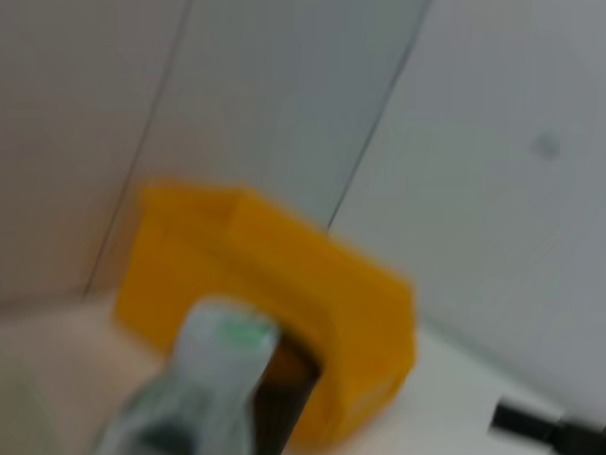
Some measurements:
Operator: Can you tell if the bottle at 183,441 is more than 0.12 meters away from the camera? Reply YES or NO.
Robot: YES
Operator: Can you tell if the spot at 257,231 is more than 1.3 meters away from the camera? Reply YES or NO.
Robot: NO
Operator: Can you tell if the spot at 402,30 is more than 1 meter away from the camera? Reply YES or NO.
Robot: NO
